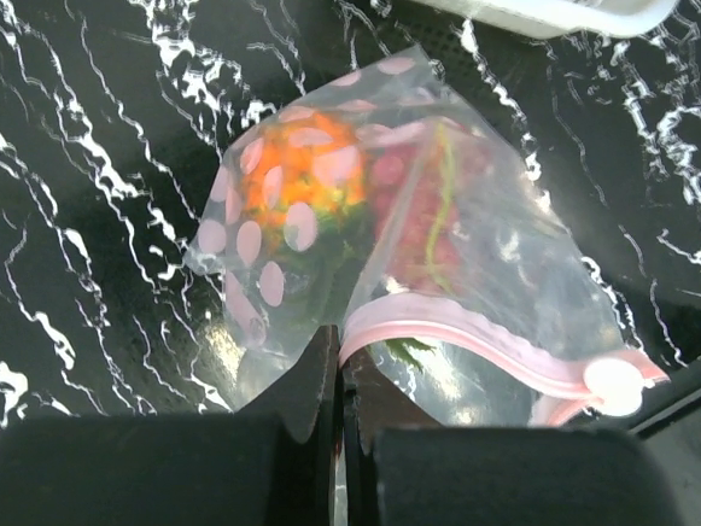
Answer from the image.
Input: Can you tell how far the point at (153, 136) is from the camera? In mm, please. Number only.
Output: 386
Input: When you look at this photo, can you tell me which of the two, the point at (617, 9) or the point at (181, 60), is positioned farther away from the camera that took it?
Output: point at (181, 60)
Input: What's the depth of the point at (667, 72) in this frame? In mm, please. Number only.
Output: 421
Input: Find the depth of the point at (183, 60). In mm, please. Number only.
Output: 386
